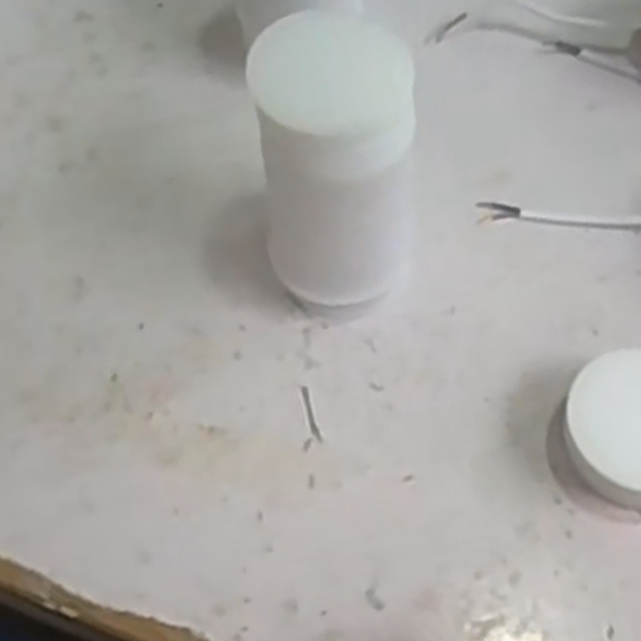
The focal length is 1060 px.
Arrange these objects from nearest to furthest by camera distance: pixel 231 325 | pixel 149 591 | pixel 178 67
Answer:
pixel 149 591, pixel 231 325, pixel 178 67

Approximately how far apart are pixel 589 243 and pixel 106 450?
0.767 ft

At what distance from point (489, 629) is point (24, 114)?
1.066 feet

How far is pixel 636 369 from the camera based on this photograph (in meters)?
0.42

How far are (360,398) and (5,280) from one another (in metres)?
0.17

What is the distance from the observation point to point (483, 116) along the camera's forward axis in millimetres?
514

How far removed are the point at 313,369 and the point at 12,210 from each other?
0.535 feet

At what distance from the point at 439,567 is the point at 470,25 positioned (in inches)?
10.97

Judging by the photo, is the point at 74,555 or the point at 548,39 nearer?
the point at 74,555

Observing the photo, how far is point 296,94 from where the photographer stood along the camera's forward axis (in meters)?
0.39

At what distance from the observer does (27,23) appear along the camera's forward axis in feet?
1.81

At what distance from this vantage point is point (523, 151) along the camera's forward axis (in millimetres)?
505

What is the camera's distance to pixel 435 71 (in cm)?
52.2

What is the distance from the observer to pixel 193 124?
0.52m

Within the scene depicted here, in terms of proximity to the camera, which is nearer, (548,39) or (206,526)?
(206,526)

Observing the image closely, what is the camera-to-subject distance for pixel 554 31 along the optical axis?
0.54 metres

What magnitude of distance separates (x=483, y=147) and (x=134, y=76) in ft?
0.59

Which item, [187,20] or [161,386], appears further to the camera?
[187,20]

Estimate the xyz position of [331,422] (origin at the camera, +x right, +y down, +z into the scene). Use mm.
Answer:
(5, 42, 447)

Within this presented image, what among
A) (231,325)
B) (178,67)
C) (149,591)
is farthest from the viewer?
(178,67)

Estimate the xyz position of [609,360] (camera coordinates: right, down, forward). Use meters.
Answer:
(0.116, 0.016, 0.423)

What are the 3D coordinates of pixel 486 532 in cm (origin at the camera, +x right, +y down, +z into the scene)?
(6.6, 8.4, 42.3)

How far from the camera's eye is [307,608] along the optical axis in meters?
0.41
